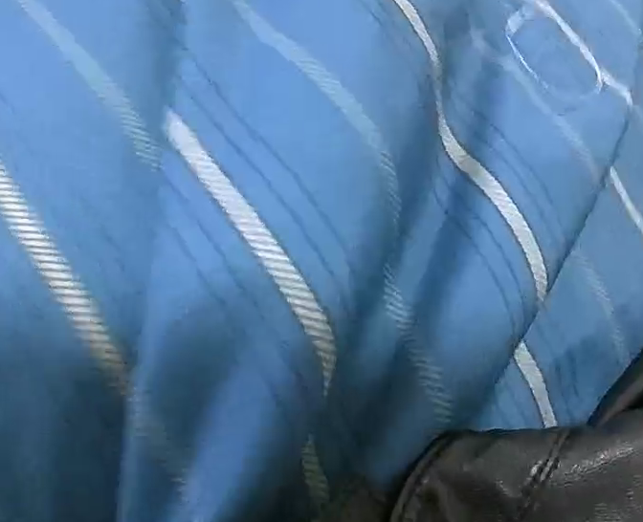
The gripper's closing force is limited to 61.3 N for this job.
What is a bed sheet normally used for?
It is normally used to cover a mattress or a person lying in bed.
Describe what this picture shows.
A close view of rumpled blue fabric with pale stripes and thin dark lines, with a shiny black leather-like item in the lower right corner.
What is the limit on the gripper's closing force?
The closing force is limited to 61.3 N.
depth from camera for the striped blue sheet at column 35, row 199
9.9cm
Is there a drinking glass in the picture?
No, there is no drinking glass in view.
